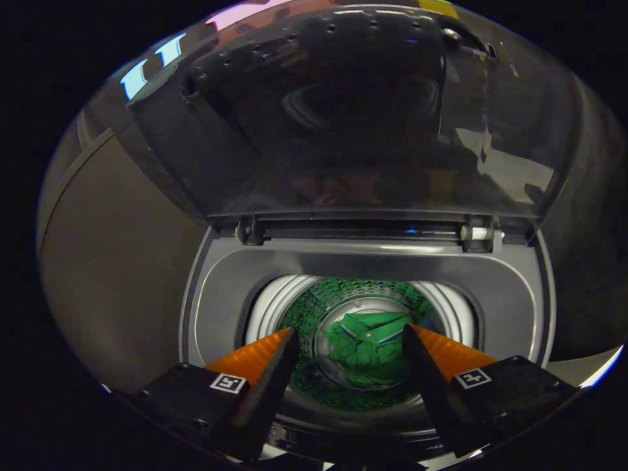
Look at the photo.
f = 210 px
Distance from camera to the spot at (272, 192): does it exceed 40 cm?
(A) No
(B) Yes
A
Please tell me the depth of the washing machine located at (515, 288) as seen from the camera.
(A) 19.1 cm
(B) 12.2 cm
B
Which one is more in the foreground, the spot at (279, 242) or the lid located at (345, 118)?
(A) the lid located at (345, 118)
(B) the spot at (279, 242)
A
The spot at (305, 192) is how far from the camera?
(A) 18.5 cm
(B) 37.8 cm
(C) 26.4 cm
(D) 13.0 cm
A
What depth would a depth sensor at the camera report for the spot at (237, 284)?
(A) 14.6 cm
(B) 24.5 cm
B
